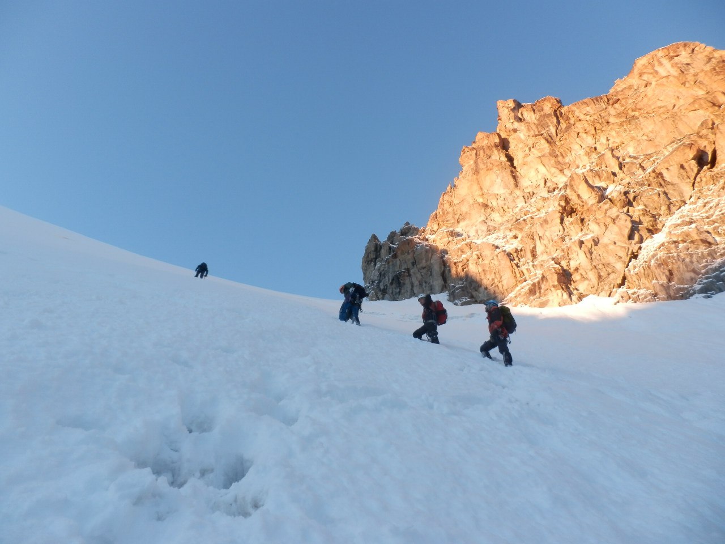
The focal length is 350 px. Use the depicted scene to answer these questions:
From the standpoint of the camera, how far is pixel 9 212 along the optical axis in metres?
32.7

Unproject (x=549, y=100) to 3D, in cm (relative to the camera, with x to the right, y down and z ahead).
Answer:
(3709, -3405, 7050)

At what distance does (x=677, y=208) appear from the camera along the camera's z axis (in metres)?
39.6

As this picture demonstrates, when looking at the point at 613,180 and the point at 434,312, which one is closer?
the point at 434,312

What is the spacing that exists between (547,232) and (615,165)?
1375 cm

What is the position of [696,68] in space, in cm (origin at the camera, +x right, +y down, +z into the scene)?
(4711, -2868, 4997)

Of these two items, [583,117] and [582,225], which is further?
[583,117]

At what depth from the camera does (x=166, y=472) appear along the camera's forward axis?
3.56m

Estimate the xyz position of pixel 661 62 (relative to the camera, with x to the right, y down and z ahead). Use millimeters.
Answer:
(45717, -32110, 54281)

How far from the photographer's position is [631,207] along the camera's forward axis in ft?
137

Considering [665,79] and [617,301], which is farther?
[665,79]

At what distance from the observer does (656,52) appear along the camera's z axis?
5644cm

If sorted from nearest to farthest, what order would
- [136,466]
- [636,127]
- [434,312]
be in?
[136,466] < [434,312] < [636,127]

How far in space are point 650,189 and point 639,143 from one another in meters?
12.6

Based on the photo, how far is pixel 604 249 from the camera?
132 ft

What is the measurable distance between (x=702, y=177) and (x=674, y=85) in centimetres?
2032

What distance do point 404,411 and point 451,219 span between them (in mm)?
65494

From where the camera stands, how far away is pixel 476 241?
59.1 metres

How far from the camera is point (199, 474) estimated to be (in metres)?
3.65

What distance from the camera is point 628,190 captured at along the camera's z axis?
43.7 m

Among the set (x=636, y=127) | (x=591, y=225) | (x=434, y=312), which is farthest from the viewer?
(x=636, y=127)

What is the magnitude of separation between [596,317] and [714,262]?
1115 centimetres

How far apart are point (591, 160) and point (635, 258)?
24283mm
